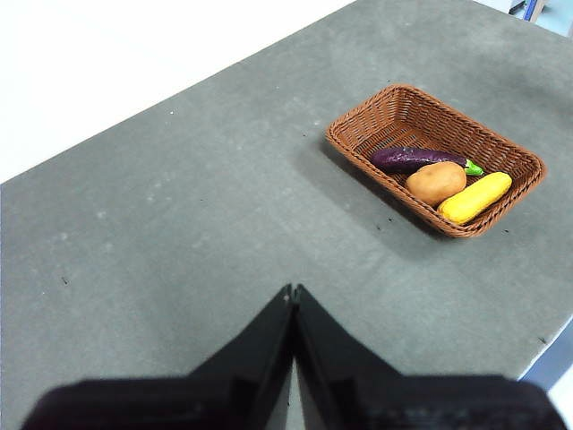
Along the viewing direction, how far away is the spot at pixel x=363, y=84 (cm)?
Roughly 81.9 cm from the viewpoint.
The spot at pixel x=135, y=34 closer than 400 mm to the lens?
No.
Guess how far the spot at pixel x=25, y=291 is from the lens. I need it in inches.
Approximately 23.7 in.
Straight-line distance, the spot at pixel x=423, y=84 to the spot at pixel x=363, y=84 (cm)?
I'd say 11.5 cm.
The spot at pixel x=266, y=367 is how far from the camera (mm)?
The depth is 82 mm.
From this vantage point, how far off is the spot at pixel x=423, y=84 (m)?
Its depth is about 0.805 m.
